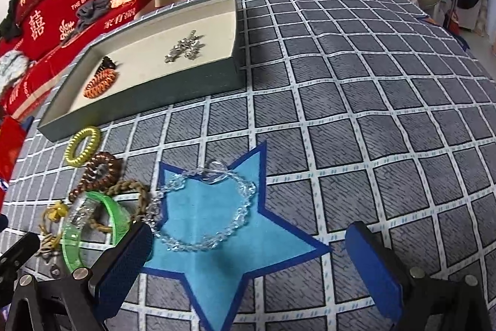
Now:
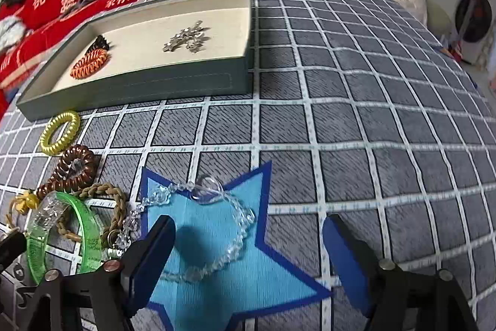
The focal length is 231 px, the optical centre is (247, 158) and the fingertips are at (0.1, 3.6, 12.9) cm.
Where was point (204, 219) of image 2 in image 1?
[213, 195]
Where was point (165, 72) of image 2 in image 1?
[168, 80]
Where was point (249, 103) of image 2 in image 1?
[244, 95]
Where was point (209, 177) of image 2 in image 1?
[215, 161]
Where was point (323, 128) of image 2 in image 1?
[310, 106]
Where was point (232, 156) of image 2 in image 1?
[233, 141]
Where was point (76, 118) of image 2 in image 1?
[95, 131]
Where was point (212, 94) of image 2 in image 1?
[211, 93]
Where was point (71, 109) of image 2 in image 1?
[89, 125]
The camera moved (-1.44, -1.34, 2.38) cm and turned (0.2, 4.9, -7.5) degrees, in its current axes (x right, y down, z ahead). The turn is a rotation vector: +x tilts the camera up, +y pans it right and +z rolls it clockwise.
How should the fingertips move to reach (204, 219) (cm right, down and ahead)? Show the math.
Match in image 1: (213, 195)
Lens distortion: small
Corrected for the turn = (213, 195) rotated by (-0.2, -4.9, 7.5) degrees = (188, 190)
Disparity in y = 190 - 219 = -29 px
Pixels from centre = 190 - 158 = 32 px
Depth = (focal length * move down - pixels from centre * move ahead) / disparity = (231 * (-1.34) - 32 * 2.38) / (-29) = (-309.54 - 76.16) / (-29) = -385.7 / (-29) = 13.3 cm
Right of the camera ~ -2.6 cm
Down from the camera ~ 3.6 cm
Offset = (right, down, depth) - fingertips = (-2.6, 3.6, 13.3) - (0.1, 3.6, 12.9) = (-2.7, 0.0, 0.4) cm
Between the fingers? maybe
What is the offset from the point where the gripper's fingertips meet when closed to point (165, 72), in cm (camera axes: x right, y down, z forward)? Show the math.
Match in image 1: (168, 80)
Lens distortion: too large to triangulate
Depth ~ 15.9 cm
Right of the camera ~ -6.3 cm
Down from the camera ~ -6.6 cm
Offset = (right, down, depth) - fingertips = (-6.3, -6.6, 15.9) - (0.1, 3.6, 12.9) = (-6.4, -10.2, 3.0) cm
Between the fingers? no
